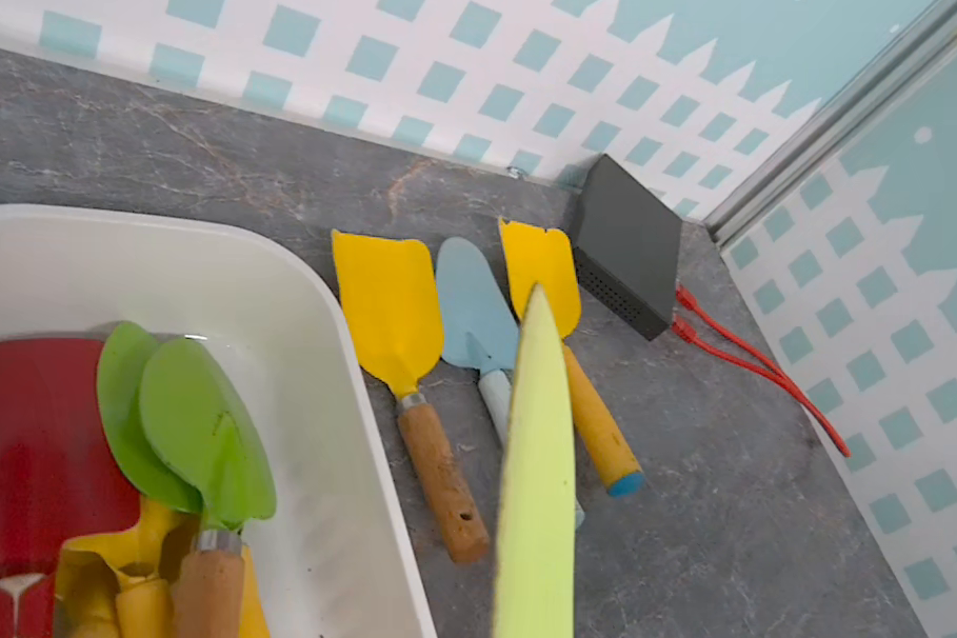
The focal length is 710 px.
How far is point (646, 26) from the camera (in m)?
0.568
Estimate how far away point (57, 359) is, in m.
0.281
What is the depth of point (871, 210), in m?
0.716
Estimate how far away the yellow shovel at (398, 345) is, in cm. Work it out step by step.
Physical size ≈ 16.6 cm
Edges: (376, 238), (437, 524)
Size in pixels = √((437 − 376)² + (524 − 238)²) = 292 px
Depth = focal length × physical size ÷ size in pixels = 710 × 16.6 ÷ 292 = 40.4 cm
